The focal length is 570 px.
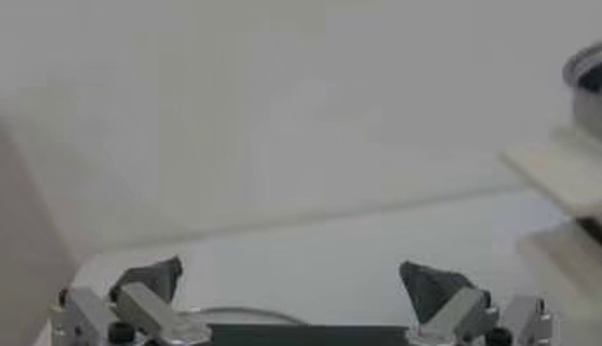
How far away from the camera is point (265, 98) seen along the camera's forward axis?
2.073 feet

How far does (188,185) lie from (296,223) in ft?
0.443

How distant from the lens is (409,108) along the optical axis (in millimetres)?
643

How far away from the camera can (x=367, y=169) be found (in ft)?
2.195

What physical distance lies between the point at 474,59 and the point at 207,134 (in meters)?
0.305

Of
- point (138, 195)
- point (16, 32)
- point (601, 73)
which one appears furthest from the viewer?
point (138, 195)

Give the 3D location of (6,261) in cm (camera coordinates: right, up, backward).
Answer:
(-36.6, -11.0, -69.9)

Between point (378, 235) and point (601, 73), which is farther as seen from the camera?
point (378, 235)

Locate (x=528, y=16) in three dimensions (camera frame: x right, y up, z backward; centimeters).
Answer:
(24.0, 16.7, -60.8)

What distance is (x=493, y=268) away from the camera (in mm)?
543

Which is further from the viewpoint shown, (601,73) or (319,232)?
(319,232)

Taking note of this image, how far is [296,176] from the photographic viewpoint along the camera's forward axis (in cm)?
66.9

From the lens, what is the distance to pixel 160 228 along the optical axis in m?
0.689

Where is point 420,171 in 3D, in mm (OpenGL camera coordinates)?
(137, 3, -671)

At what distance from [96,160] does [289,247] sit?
0.801 ft

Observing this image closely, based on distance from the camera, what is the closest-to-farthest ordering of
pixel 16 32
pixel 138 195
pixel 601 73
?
pixel 601 73, pixel 16 32, pixel 138 195

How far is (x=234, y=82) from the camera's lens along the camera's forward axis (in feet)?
2.048

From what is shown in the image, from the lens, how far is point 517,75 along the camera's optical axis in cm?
63.3

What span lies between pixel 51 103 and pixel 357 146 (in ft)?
1.146

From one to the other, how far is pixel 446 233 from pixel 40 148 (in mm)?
461

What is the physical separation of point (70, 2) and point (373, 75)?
1.097 ft

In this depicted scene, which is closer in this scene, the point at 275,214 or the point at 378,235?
the point at 378,235

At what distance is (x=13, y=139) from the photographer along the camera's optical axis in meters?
0.639
